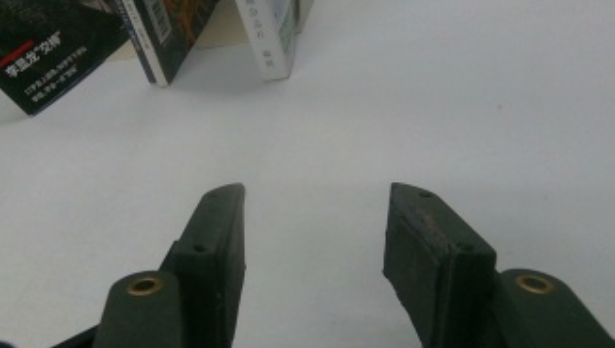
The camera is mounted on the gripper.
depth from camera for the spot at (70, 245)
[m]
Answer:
Approximately 0.189m.
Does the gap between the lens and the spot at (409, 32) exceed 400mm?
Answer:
No.
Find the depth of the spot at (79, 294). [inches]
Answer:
Somewhere near 6.6in.
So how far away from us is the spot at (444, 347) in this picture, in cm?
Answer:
Looks like 7.4cm.
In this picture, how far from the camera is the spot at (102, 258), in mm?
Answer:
I'd say 179mm.
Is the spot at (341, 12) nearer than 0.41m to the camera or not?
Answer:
Yes.
